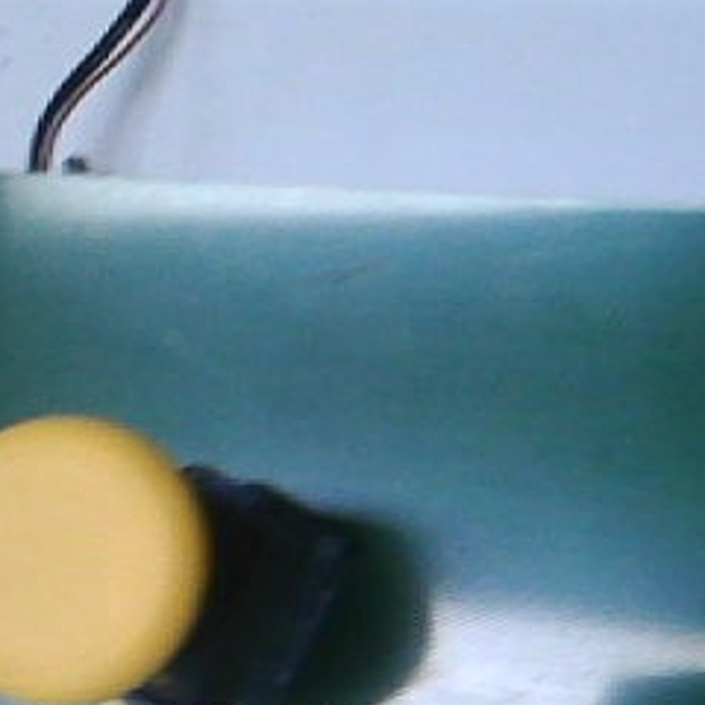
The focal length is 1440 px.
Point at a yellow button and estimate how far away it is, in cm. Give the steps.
Position in the image: (63, 541)
Endpoints: (63, 418), (63, 703)
Span in pixels = 703 − 418 = 285 px
Actual span ≈ 3.5 cm
Depth = focal length × actual span ÷ span in pixels = 1440 × 3.5 ÷ 285 = 17.7 cm
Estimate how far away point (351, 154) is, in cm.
33.6
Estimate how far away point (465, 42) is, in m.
0.337
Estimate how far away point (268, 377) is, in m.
0.260
